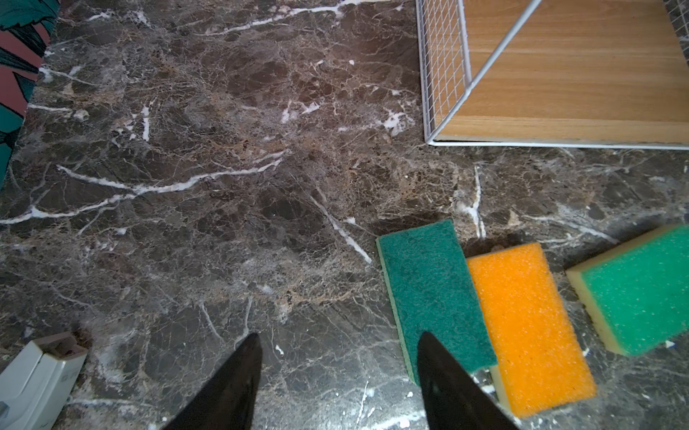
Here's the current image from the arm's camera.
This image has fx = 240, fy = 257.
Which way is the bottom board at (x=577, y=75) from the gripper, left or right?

right

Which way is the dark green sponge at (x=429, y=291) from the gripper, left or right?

right

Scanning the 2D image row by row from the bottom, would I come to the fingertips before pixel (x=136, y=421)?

no

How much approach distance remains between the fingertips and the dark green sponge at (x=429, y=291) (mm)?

92

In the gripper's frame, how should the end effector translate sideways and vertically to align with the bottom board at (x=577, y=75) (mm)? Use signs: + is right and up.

(266, 91)

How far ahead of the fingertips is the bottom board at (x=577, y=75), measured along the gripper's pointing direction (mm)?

231

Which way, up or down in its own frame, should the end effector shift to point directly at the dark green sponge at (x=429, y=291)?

down

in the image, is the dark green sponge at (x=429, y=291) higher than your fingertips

yes

